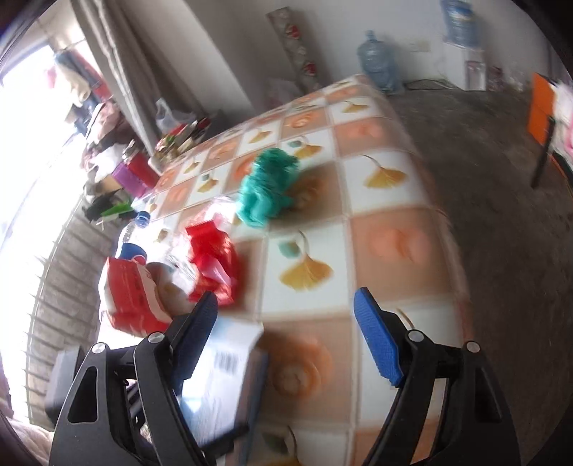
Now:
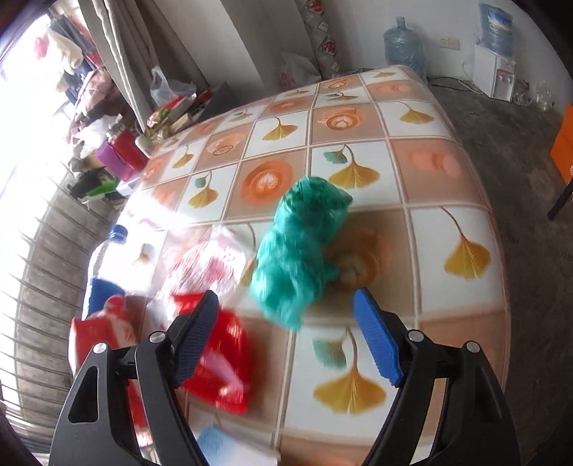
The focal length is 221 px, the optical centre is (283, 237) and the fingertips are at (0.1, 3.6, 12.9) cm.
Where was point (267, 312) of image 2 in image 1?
[244, 220]
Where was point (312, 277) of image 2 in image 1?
[269, 193]
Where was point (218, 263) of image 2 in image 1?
[218, 215]
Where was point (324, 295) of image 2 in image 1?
[282, 212]
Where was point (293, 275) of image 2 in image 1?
[258, 191]
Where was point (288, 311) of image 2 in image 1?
[255, 212]
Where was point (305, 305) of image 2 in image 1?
[266, 209]
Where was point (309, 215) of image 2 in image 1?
[269, 168]
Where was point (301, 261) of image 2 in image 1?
[264, 187]
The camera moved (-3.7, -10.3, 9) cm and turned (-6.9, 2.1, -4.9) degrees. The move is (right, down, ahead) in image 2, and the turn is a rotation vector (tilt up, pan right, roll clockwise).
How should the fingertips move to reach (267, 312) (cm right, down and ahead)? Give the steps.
Same point in image 1: (244, 220)
Lens distortion: small
Corrected for the turn = (244, 220) rotated by (6.9, -2.1, 4.9) degrees = (238, 189)
Parallax in y = 189 - 312 = -123 px
Pixels from centre = 189 - 237 = -48 px
Depth = (focal length · move down - pixels from centre · move ahead) / parallax = (221 · (-10.3) - (-48) · 9) / (-123) = (-2276.3 - (-432)) / (-123) = -1844.3 / (-123) = 15.0 cm
Right of the camera ≈ -1.2 cm
Down from the camera ≈ 5.3 cm
From the fingertips = (right, down, depth) - fingertips = (-1.2, 5.3, 15.0) - (0.1, 3.6, 12.9) = (-1.3, 1.7, 2.1) cm
Would closing now pinch that exact spot? no
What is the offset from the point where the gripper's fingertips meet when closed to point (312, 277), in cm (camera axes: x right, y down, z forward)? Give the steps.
Same point in image 1: (269, 193)
Lens distortion: small
Corrected for the turn = (269, 193) rotated by (6.9, -2.1, 4.9) degrees = (265, 163)
Parallax in y = 163 - 277 = -114 px
Pixels from centre = 163 - 237 = -74 px
Depth = (focal length · move down - pixels from centre · move ahead) / parallax = (221 · (-10.3) - (-74) · 9) / (-114) = (-2276.3 - (-666)) / (-114) = -1610.3 / (-114) = 14.1 cm
Right of the camera = (x - centre x) · depth / focal length = (312 - 283) · 14.1 / 221 = 1.9 cm
Down from the camera = (y - centre y) · depth / focal length = (277 - 237) · 14.1 / 221 = 2.6 cm
From the fingertips = (right, down, depth) - fingertips = (1.9, 2.6, 14.1) - (0.1, 3.6, 12.9) = (1.8, -1.0, 1.2) cm
Would closing now pinch that exact spot? maybe
